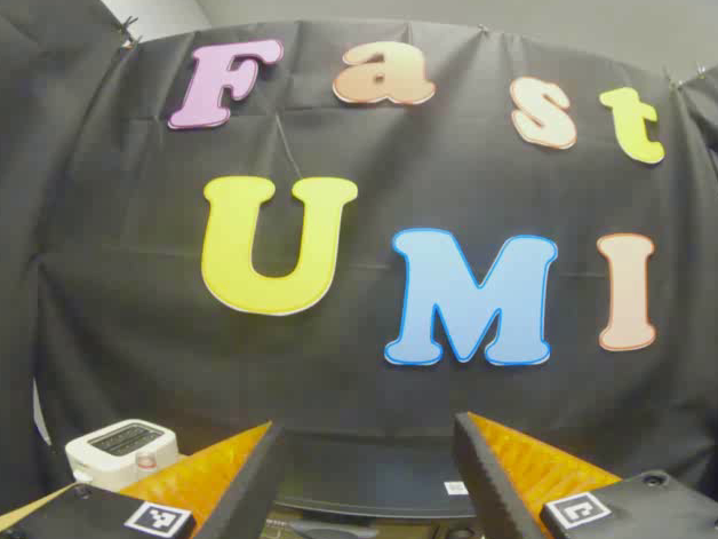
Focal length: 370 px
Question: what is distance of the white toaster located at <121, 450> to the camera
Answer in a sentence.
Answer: The camera sees the white toaster located at <121, 450> at a depth of 0.469 meters.

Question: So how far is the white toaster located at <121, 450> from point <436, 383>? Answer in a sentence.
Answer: The distance from the white toaster located at <121, 450> to point <436, 383> is 0.626 meters.

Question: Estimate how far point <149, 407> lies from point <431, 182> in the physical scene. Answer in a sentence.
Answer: The distance from point <431, 182> to point <149, 407> is 0.885 meters.

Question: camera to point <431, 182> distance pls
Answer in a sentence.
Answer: Along the camera's viewing axis, point <431, 182> is 0.757 meters out.

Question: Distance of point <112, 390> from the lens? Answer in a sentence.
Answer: Measured from the camera, point <112, 390> is 0.718 meters away.

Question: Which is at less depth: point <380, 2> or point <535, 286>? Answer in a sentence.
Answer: Of the two, point <380, 2> and point <535, 286>, the one nearest the camera is point <535, 286>.

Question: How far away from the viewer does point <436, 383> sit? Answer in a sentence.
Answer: Point <436, 383> appears at a camera distance of 0.699 meters.

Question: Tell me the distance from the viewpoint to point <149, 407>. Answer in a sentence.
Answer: In this image, the depth of point <149, 407> is roughly 0.713 meters.

